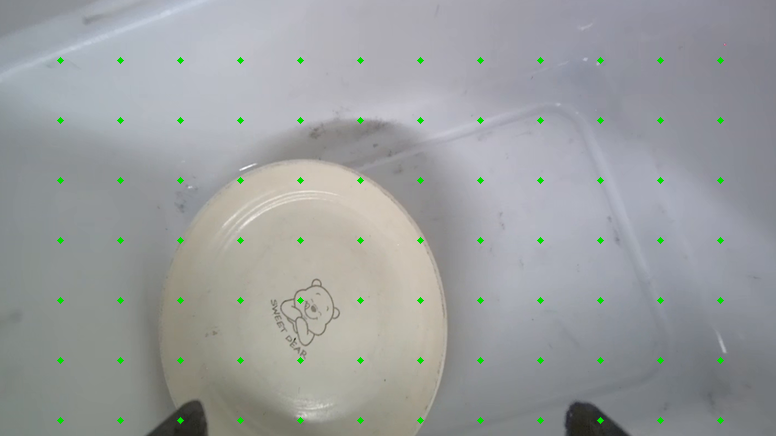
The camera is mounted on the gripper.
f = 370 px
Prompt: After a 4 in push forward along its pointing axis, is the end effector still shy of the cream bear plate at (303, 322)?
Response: yes

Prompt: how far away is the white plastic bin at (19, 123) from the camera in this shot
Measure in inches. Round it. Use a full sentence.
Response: The depth at the white plastic bin at (19, 123) is 8 in.

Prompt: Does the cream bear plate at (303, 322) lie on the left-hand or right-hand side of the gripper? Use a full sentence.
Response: With respect to the fingers, the cream bear plate at (303, 322) is located on the left.

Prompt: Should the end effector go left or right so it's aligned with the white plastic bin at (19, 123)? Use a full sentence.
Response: Horizontally, the white plastic bin at (19, 123) is offset from the gripper to the left.

